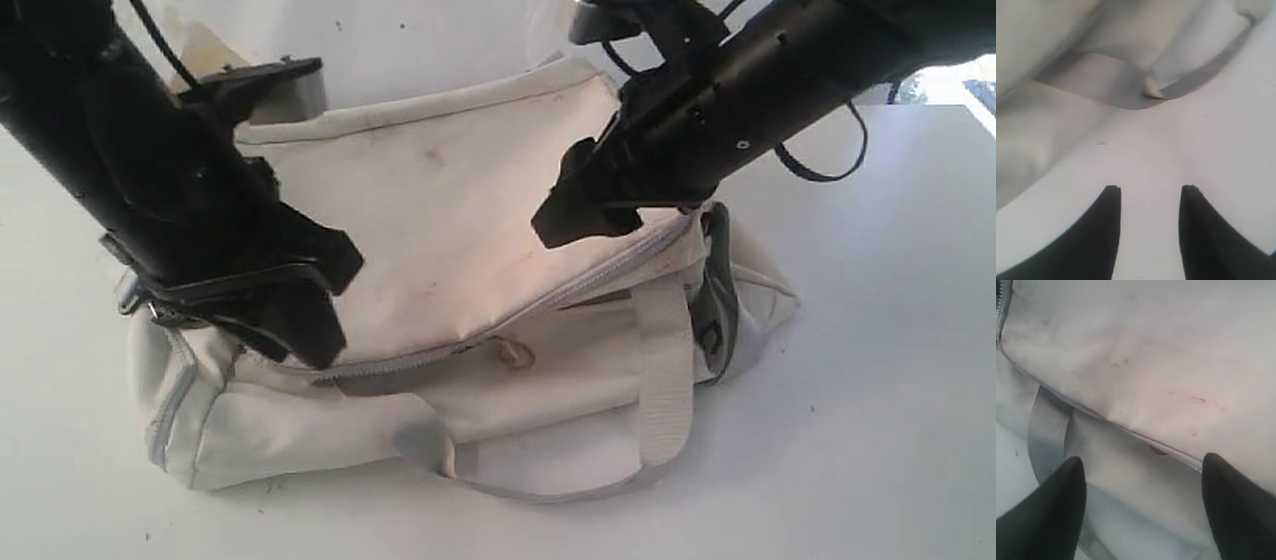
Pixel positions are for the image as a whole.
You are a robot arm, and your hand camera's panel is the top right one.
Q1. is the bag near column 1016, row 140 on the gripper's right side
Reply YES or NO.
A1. NO

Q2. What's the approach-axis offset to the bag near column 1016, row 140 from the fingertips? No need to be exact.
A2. 8 centimeters

